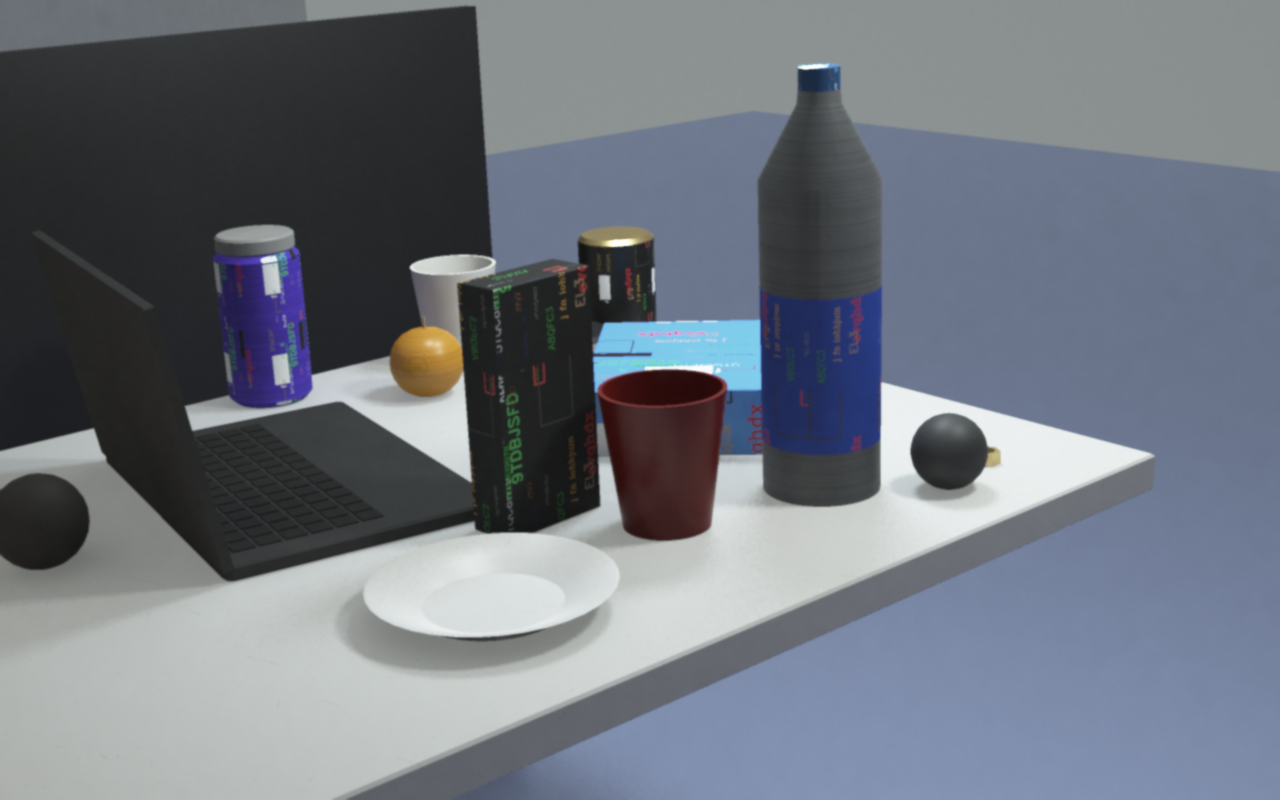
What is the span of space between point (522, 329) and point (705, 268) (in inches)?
141.72

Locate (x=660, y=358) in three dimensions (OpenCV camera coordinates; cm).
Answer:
(1.7, -3.5, 141.2)

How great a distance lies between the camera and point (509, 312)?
3.739 ft

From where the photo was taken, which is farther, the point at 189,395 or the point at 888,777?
the point at 888,777

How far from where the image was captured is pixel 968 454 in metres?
1.22

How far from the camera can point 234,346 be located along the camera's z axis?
148.7 centimetres

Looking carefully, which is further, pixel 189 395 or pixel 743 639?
pixel 189 395

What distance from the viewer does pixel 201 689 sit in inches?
38.76

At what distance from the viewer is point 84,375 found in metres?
1.32

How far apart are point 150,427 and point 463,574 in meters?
0.25

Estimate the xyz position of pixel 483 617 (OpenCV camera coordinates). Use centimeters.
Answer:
(-9.8, 13.6, 105.5)

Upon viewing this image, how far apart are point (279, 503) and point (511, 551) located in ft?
0.68

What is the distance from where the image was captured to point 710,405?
1.14m

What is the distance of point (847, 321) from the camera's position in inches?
46.60

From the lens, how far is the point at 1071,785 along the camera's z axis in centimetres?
204.5

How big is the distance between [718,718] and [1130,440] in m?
1.33

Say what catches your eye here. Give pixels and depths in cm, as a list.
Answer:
- can (620, 273): 160.6 cm

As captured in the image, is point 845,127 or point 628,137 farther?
point 628,137
